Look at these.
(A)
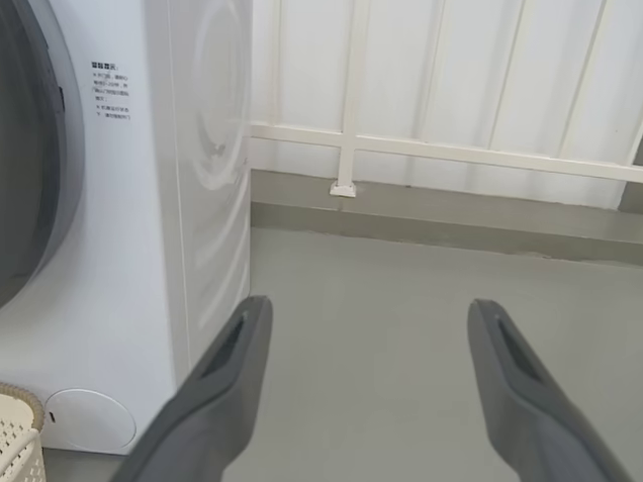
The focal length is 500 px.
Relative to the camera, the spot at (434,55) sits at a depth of 1151 mm.
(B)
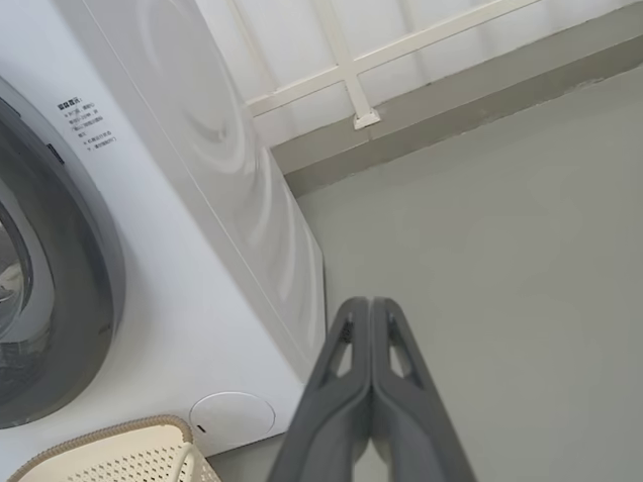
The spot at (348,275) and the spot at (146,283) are 437 mm apart.
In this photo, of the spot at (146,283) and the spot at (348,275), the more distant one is the spot at (348,275).
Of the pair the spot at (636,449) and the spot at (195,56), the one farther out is the spot at (195,56).
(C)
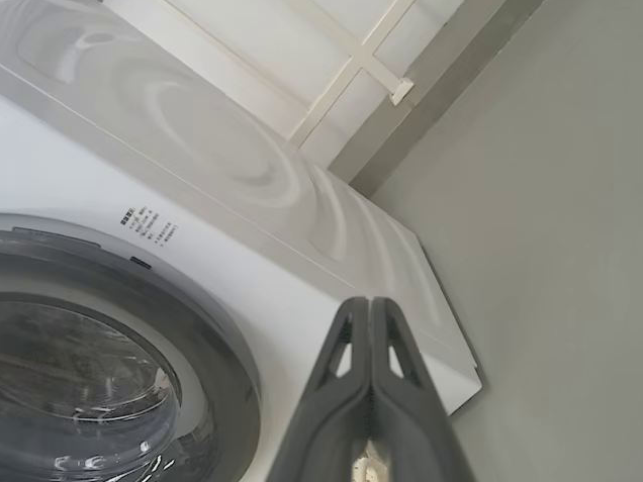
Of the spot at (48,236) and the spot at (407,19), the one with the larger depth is the spot at (407,19).
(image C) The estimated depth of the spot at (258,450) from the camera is 626 mm.
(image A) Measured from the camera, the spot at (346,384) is 773 mm away.
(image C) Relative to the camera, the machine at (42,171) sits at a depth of 430 mm.
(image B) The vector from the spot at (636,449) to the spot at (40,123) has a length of 610 mm.
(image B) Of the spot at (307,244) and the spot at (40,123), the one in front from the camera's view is the spot at (40,123).
